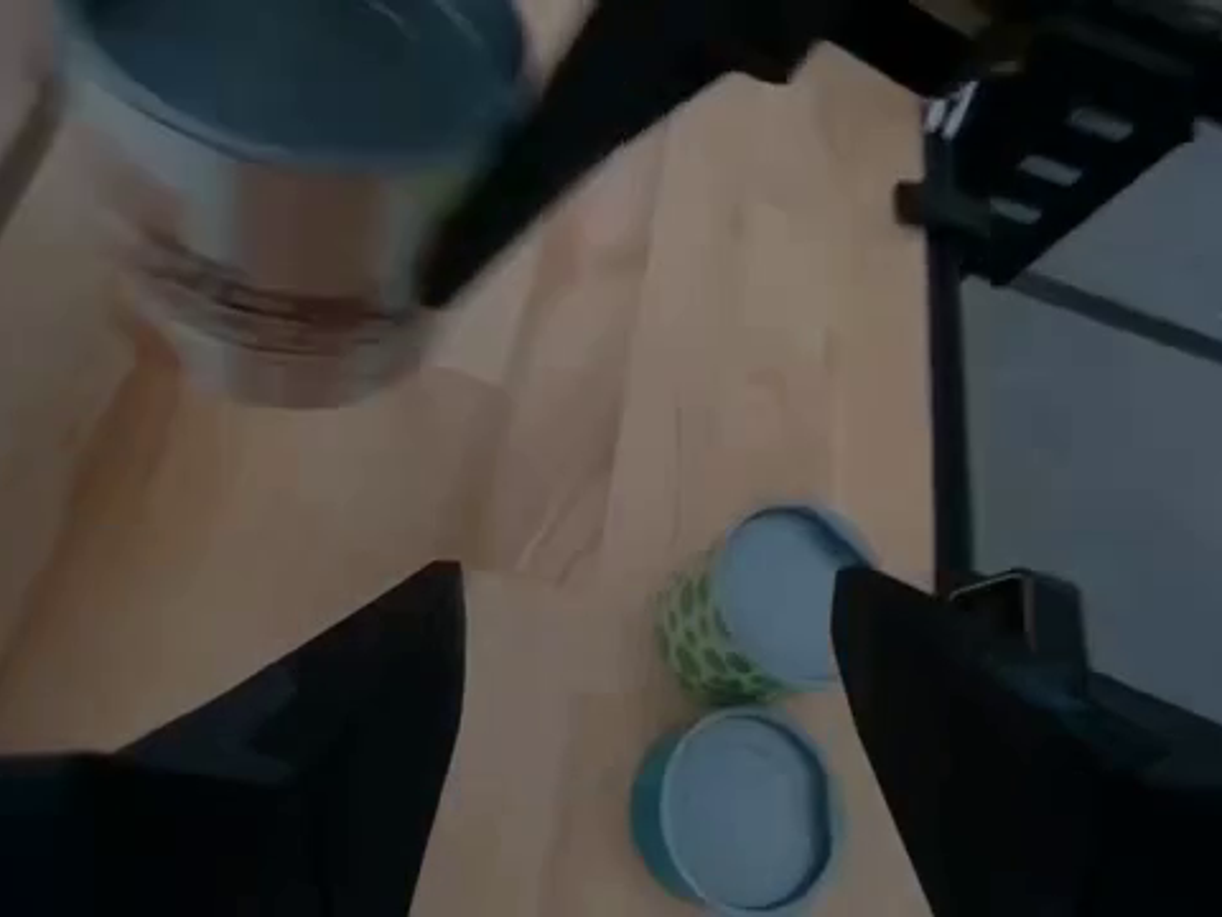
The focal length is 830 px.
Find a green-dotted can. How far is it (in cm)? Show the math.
Position in the image: (744, 607)
Edge pixels: (677, 675), (863, 551)
Size in pixels = √((863 − 677)² + (675 − 551)²) = 224 px
Physical size ≈ 8.0 cm
Depth = focal length × physical size ÷ size in pixels = 830 × 8.0 ÷ 224 = 29.6 cm
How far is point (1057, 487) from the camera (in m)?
1.478
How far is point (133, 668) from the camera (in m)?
0.262
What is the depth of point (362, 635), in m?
0.080
